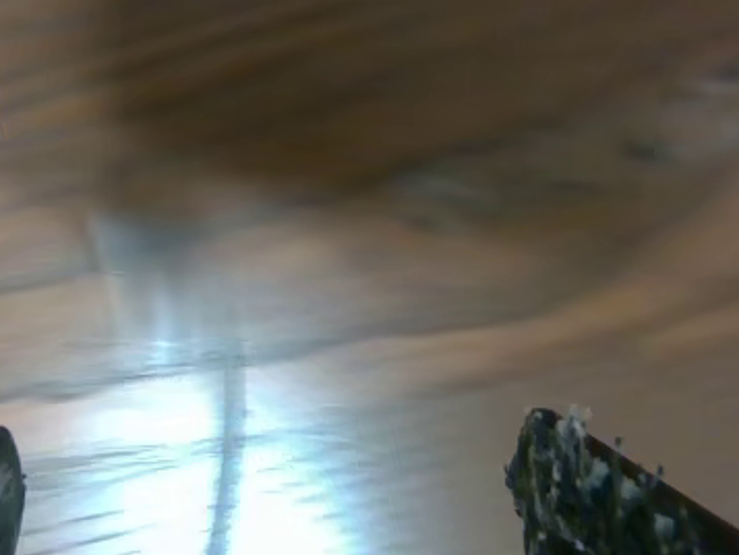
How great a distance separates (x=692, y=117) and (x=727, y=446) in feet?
0.245

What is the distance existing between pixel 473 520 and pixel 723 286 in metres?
0.075

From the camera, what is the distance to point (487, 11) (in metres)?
0.137

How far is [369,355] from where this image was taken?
15.0cm

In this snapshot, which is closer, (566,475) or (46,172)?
(566,475)

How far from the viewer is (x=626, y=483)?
0.259 ft

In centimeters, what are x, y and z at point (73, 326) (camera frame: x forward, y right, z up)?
(13.8, -6.4, -1.1)

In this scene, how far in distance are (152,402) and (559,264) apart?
93mm

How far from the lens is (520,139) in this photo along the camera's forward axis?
144 mm

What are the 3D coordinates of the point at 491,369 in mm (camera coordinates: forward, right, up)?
(155, 26, -20)

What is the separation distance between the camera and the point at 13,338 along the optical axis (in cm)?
13.6

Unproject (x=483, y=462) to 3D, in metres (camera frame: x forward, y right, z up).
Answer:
(0.160, 0.025, -0.042)

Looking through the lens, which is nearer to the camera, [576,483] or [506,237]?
[576,483]

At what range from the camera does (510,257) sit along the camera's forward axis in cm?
15.0

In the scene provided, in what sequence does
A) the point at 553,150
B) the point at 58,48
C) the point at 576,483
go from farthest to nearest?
the point at 553,150
the point at 58,48
the point at 576,483

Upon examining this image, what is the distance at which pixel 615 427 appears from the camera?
0.535ft

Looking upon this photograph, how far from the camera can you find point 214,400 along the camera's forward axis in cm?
14.7

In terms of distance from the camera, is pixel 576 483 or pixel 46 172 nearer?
pixel 576 483

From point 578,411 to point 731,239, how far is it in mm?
48

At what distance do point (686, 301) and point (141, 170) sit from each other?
0.392ft

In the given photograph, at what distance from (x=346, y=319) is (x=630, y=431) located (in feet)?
0.227

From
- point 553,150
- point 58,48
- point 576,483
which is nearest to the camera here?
point 576,483

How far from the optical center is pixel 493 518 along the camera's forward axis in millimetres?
164
